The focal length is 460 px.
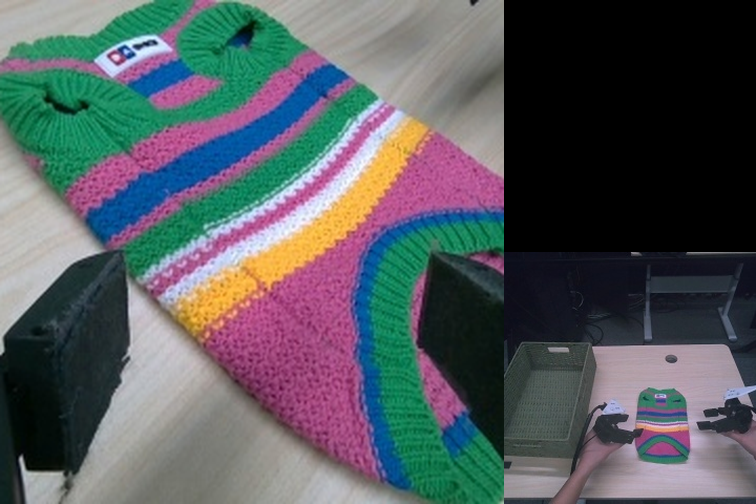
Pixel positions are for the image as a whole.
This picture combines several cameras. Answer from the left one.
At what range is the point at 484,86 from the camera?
0.286 meters

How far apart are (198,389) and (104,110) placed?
0.385ft

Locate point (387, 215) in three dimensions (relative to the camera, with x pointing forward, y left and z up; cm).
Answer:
(19.8, -5.8, 1.6)

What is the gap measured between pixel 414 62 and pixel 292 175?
0.146m

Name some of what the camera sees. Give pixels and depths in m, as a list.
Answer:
- white label (131, 51): 0.220 m

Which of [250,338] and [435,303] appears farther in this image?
[250,338]

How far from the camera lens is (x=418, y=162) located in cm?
22.0

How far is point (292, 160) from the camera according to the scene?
8.03 inches

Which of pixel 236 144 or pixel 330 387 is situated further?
pixel 236 144

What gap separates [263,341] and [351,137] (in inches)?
4.62

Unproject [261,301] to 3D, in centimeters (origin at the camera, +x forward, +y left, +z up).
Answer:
(16.1, -0.3, -1.7)

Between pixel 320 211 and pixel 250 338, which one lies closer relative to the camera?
pixel 250 338

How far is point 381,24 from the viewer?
304mm

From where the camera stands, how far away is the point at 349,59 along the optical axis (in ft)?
0.900

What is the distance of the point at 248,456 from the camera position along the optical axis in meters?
0.140

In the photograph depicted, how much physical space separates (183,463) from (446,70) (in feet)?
0.895

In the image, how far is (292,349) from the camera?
15.2 centimetres

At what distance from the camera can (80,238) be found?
0.170m
